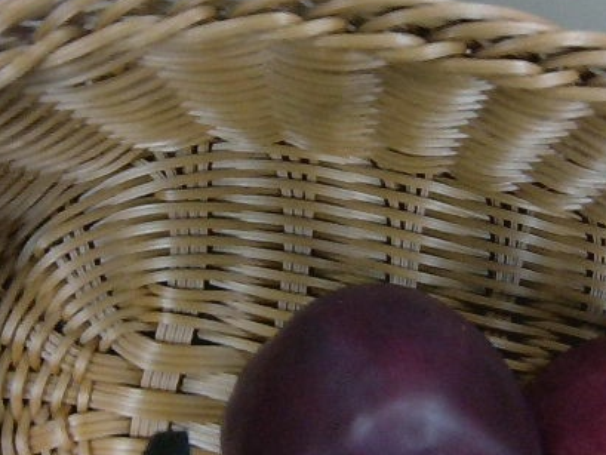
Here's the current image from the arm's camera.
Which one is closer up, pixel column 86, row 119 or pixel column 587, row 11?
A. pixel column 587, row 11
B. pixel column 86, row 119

B

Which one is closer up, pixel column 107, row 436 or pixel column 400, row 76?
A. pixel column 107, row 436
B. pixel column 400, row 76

B

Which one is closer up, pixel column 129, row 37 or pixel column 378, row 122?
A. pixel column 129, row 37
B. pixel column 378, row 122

A

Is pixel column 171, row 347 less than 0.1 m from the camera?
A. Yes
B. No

B

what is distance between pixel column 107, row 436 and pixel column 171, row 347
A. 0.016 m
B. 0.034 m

B

